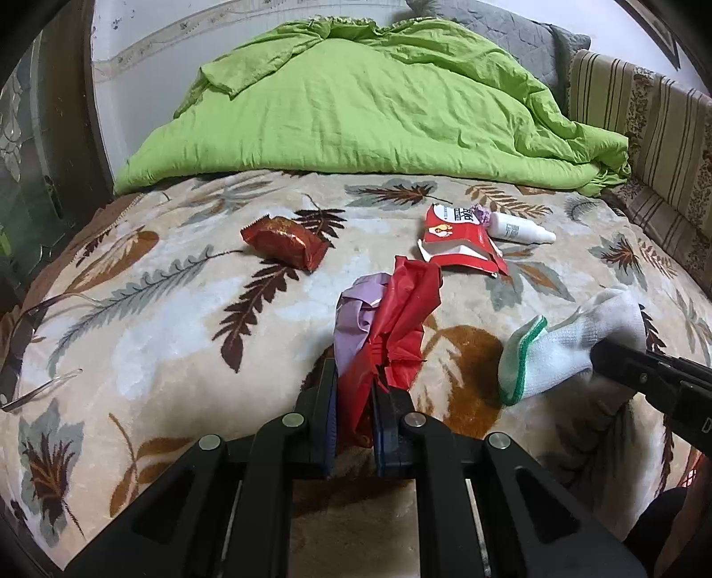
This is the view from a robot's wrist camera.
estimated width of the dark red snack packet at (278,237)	3.6cm
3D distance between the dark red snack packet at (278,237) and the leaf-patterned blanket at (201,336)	10.2cm
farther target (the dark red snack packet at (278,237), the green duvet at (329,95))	the green duvet
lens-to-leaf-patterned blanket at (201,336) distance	16.4cm
